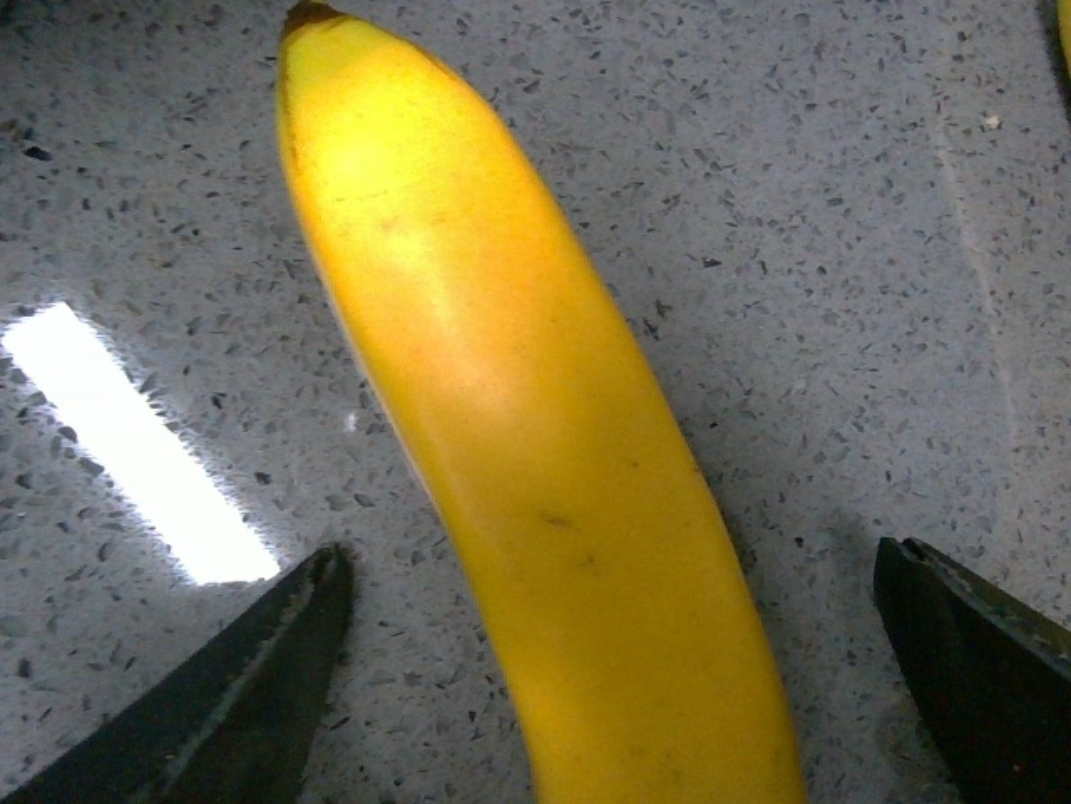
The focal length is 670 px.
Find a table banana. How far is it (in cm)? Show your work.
Position in the image: (507, 369)
Opposite edges: (412, 460), (645, 363)
Size in pixels = √((645 − 412)² + (460 − 363)²) = 252 px
Real size ≈ 3.3 cm
Depth = focal length × real size / size in pixels = 670 × 3.3 / 252 = 8.8 cm
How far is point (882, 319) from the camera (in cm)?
13.7
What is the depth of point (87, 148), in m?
0.099
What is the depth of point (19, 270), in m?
0.095
